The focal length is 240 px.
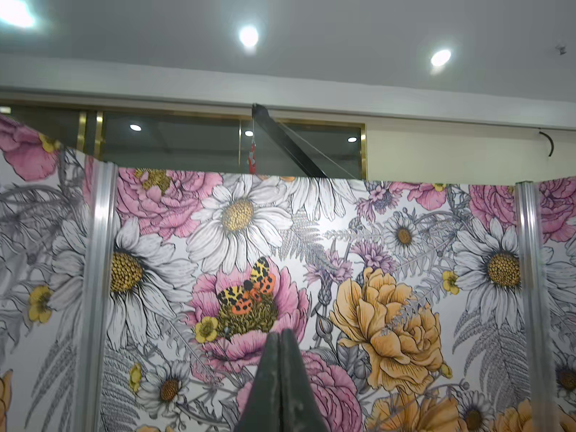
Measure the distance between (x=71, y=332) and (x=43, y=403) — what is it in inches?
4.41

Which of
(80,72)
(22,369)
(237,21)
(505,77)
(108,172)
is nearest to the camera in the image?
(22,369)

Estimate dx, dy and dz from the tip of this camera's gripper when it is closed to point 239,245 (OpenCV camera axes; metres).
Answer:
(-0.130, 0.025, 0.557)

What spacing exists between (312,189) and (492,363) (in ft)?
2.334

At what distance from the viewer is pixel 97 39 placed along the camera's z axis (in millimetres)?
1599

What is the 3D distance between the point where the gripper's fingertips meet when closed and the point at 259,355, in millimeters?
621

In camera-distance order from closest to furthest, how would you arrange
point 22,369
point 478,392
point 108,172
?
point 22,369 → point 108,172 → point 478,392

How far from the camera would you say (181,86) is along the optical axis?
1949 mm

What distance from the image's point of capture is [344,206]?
28.05 inches

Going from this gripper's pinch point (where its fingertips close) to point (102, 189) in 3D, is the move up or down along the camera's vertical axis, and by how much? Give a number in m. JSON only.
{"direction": "up", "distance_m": 0.107}

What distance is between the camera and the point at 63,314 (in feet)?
1.585

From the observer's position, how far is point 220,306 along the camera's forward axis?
0.633m

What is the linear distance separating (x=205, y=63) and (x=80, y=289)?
1.861 m

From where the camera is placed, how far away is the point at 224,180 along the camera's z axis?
657 mm

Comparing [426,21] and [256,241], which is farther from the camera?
[426,21]

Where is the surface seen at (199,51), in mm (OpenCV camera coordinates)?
(-655, -1134, 1733)

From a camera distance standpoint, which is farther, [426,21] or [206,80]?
[206,80]

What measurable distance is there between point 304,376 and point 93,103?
278.3 cm

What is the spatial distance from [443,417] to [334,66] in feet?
6.717

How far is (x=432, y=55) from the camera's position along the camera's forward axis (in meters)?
1.812

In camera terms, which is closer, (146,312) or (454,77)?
(146,312)

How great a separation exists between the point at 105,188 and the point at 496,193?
1.123 m

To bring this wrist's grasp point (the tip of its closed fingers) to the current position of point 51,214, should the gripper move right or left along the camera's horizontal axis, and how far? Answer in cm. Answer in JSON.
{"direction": "left", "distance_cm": 43.9}

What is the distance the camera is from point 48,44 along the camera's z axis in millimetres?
1630

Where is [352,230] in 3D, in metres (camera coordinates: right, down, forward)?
(0.187, 0.037, 0.711)

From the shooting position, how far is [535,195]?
756 millimetres

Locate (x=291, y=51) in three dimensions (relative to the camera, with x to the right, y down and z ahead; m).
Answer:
(0.025, -1.135, 1.752)
